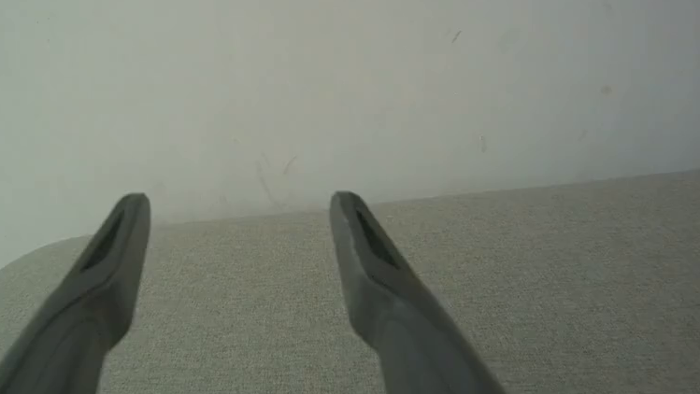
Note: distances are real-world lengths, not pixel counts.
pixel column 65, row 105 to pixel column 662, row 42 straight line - 68 cm
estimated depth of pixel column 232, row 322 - 33 cm
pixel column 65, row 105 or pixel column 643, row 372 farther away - pixel column 65, row 105
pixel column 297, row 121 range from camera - 55 cm
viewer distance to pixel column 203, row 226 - 46 cm
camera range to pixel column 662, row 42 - 53 cm
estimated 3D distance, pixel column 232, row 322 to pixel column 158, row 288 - 9 cm
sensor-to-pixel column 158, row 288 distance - 37 cm
